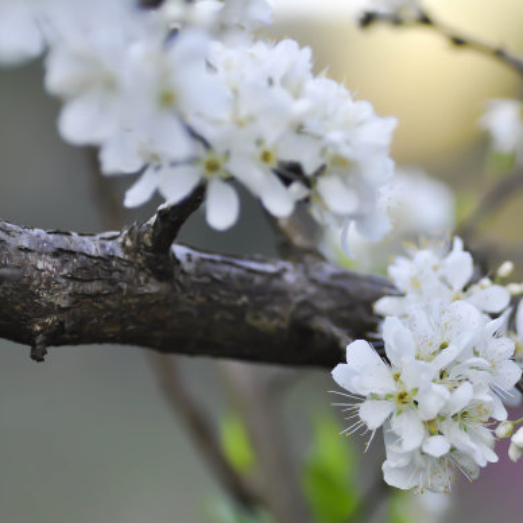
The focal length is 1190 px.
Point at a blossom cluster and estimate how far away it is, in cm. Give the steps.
Position in the image: (445, 367)
Endpoints: (394, 485), (504, 264)
Size in the image = √((504 - 394)² + (485 - 264)²) = 247 px
Actual size ≈ 4.3 cm
Distance from the camera = focal length · actual size / size in the image = 1190 · 4.3 / 247 = 20.7 cm
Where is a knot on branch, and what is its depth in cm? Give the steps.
Position in the image: (161, 233)
Endpoints: (138, 260), (202, 185)
Size in the image = √((202 - 138)² + (260 - 185)²) = 99 px
Actual size ≈ 1.9 cm
Distance from the camera = focal length · actual size / size in the image = 1190 · 1.9 / 99 = 22.8 cm
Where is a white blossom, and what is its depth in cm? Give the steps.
Position in the image: (440, 282)
Endpoints: (390, 278), (506, 290)
Size in the image = √((506 - 390)² + (290 - 278)²) = 117 px
Actual size ≈ 2.2 cm
Distance from the camera = focal length · actual size / size in the image = 1190 · 2.2 / 117 = 22.4 cm
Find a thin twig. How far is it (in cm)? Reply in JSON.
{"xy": [471, 45], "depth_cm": 32.4}
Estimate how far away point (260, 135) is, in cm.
19.2
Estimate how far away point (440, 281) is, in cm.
22.8
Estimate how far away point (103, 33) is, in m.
0.18
